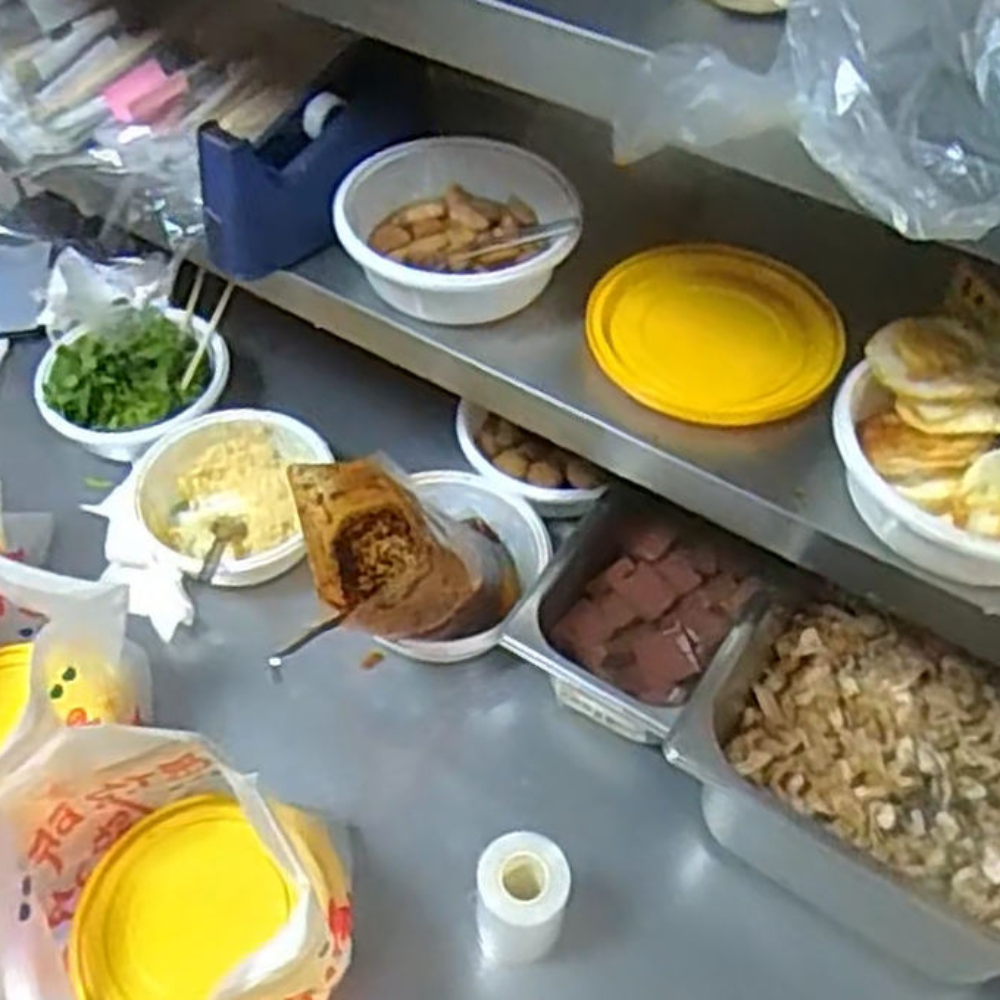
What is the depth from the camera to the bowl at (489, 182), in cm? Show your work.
Opposite edges: (334, 231), (581, 231)
Actual size across the line of sight ≈ 17.9 cm
Size in the image = 581 − 334 = 247 px
Focal length ≈ 1080 px
Distance = focal length × actual size / size in the image = 1080 × 17.9 / 247 = 78.3 cm
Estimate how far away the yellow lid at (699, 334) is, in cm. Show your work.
Opposite edges: (583, 331), (847, 332)
Actual size across the line of sight ≈ 18.0 cm
Size in the image = √((847 − 583)² + (332 − 331)²) = 264 px
Distance = focal length × actual size / size in the image = 1080 × 18.0 / 264 = 73.6 cm
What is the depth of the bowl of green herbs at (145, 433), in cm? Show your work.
Opposite edges: (32, 380), (228, 380)
Actual size across the line of sight ≈ 18.4 cm
Size in the image = 228 − 32 = 196 px
Distance = focal length × actual size / size in the image = 1080 × 18.4 / 196 = 101.4 cm
